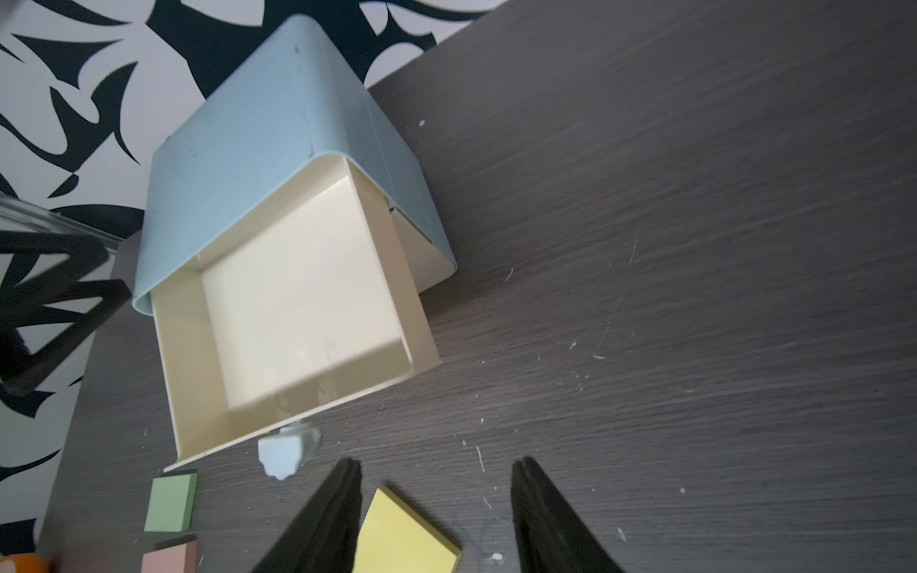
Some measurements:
To center on the knob at pixel <287, 452>, the arm must translate left.
Ignoring sideways offset, the knob at pixel <287, 452> is ahead of the fingertips along the gripper's axis by 2 inches.
